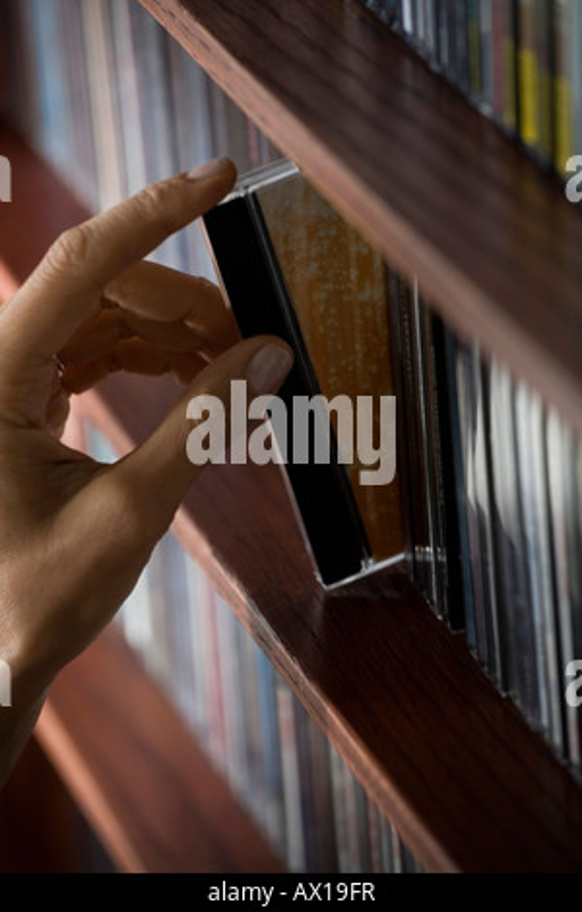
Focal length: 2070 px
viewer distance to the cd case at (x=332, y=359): 61.4 cm
